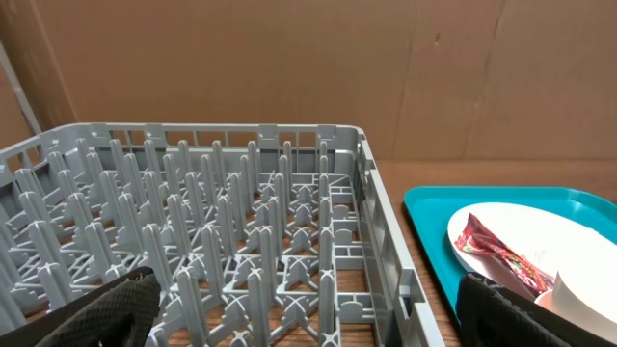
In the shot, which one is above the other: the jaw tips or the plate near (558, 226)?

the plate near (558, 226)

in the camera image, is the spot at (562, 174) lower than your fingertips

no

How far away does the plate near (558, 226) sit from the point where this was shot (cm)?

approx. 39.5 cm

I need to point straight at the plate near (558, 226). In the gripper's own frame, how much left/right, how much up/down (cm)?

31.8 cm to the right, 16.2 cm down

